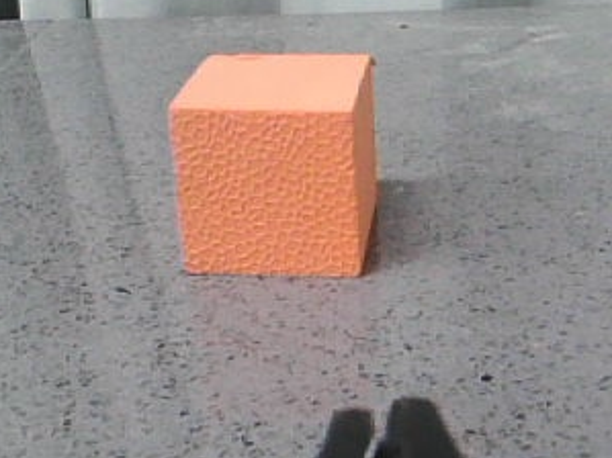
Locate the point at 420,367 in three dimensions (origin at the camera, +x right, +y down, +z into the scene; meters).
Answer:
(0.033, 0.039, 0.287)

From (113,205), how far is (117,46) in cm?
23.0

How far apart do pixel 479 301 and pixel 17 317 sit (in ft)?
0.479

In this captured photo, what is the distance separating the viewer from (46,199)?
0.408 meters

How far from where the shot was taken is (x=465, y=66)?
538 millimetres

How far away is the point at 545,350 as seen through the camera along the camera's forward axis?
0.290 m

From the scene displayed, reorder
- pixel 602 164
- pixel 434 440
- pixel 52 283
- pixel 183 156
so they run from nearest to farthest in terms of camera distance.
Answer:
pixel 434 440
pixel 183 156
pixel 52 283
pixel 602 164

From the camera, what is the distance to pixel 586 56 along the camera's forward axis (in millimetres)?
542

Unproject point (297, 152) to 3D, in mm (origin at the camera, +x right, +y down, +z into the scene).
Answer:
(-3, -24, 317)

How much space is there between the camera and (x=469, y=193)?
1.286ft

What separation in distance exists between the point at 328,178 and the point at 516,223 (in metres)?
0.085

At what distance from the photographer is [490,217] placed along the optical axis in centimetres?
37.0

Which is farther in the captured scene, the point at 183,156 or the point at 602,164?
the point at 602,164

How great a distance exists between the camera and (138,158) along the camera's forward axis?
1.456ft

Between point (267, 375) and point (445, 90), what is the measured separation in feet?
0.843

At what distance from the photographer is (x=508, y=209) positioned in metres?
0.377

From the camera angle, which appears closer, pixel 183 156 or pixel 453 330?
pixel 453 330

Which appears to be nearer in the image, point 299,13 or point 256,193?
point 256,193

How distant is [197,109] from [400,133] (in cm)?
15.7

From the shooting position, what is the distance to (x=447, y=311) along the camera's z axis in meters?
0.313

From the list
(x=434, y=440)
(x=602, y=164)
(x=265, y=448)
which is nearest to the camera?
(x=434, y=440)

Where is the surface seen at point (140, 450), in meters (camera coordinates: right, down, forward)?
(-0.042, 0.056, 0.263)

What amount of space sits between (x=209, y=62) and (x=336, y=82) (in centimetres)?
5.5
